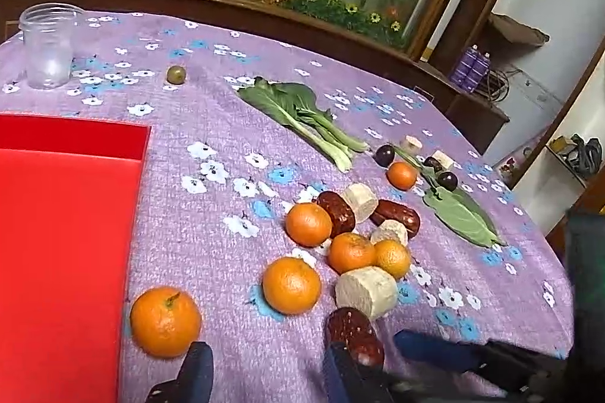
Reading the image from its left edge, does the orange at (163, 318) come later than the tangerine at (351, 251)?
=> no
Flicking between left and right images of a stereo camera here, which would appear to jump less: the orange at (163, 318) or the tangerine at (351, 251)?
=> the tangerine
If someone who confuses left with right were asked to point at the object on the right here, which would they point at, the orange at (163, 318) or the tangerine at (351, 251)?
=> the orange
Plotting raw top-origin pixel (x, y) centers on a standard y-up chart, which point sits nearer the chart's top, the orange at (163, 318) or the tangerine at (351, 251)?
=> the orange
